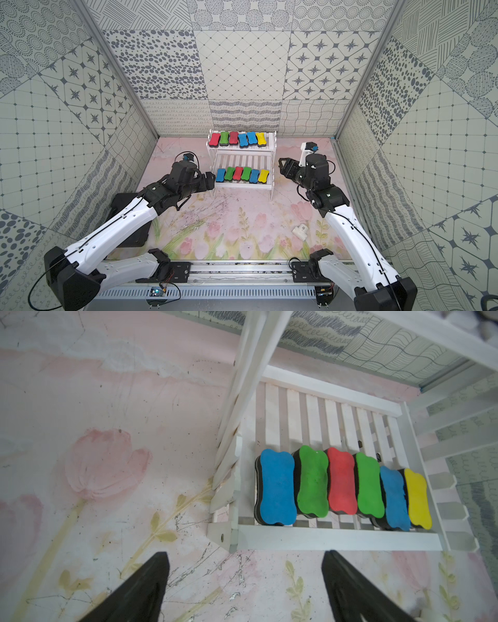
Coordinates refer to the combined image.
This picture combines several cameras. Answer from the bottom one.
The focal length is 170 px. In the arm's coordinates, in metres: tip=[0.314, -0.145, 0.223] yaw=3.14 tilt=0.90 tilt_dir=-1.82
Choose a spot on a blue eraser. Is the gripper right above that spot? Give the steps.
Blue eraser: pixel (276, 487)
Going straight down, the gripper lands at: (208, 547)
Gap right in the picture ≈ 0.047 m
Gap up in the picture ≈ 0.055 m
Picture right, in the arm's axes = (cos(yaw), sin(yaw)) = (cos(3.14), sin(3.14)) = (-1.000, 0.002)
Picture up, in the arm's axes = (-sin(yaw), cos(yaw)) = (-0.002, -1.000)
Move = gap right · picture right + gap up · picture up = 0.047 · (-1.000, 0.002) + 0.055 · (-0.002, -1.000) = (-0.047, -0.055) m
Target = tip + move = (0.314, -0.145) + (-0.047, -0.055) = (0.267, -0.200) m
Length of the move = √((-0.047)² + (-0.055)²) = 0.072 m
Lined up (within 0.02 m)? 0.072 ≥ 0.02, so no
